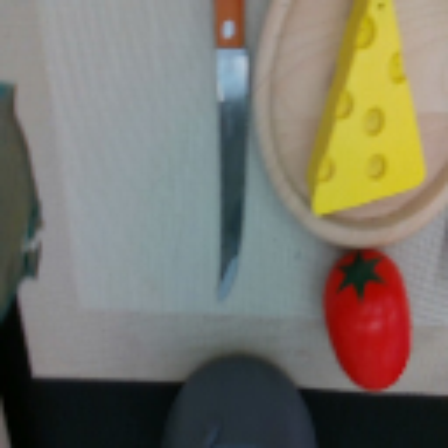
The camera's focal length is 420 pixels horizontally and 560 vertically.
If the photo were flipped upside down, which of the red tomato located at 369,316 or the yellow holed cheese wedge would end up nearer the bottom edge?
the yellow holed cheese wedge

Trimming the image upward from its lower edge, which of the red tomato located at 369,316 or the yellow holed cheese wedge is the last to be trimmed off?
the yellow holed cheese wedge

